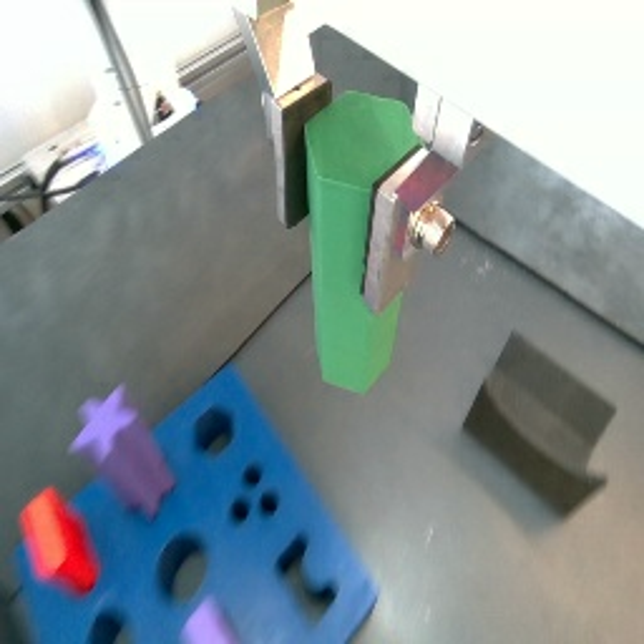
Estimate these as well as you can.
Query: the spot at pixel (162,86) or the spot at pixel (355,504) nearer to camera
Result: Going with the spot at pixel (355,504).
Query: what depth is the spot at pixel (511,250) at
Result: Depth: 56.3 cm.
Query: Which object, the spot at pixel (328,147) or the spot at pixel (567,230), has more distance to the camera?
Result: The spot at pixel (567,230) sits farther back.
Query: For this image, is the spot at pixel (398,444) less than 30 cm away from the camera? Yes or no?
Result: no
